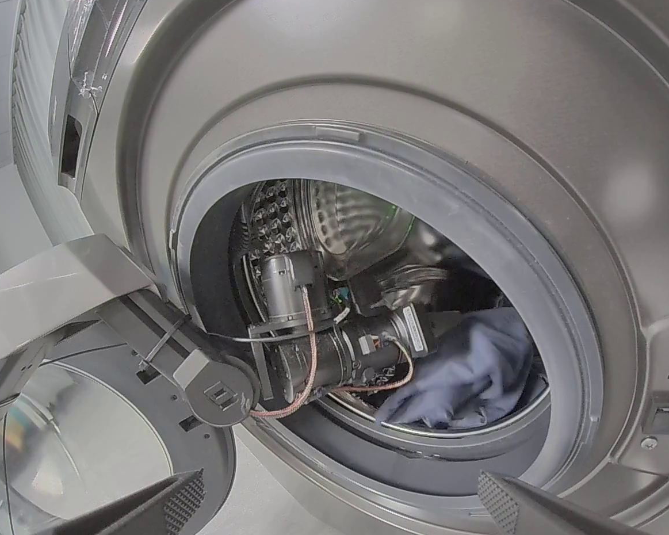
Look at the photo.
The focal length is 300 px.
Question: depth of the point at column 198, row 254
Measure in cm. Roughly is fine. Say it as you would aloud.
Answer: twenty-two centimetres

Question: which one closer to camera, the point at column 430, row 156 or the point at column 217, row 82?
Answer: the point at column 430, row 156

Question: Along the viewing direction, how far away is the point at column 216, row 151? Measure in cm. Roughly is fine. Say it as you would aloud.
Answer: fifteen centimetres

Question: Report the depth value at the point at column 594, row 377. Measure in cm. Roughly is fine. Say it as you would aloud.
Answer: nine centimetres

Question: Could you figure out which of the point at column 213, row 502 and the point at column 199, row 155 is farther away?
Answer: the point at column 213, row 502

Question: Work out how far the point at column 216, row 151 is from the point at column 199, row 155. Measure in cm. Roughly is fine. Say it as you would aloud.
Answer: two centimetres

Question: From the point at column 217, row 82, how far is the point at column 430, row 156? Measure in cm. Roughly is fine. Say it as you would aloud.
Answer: eleven centimetres

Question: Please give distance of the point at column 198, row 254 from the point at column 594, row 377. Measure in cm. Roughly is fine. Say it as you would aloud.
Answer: twenty-five centimetres

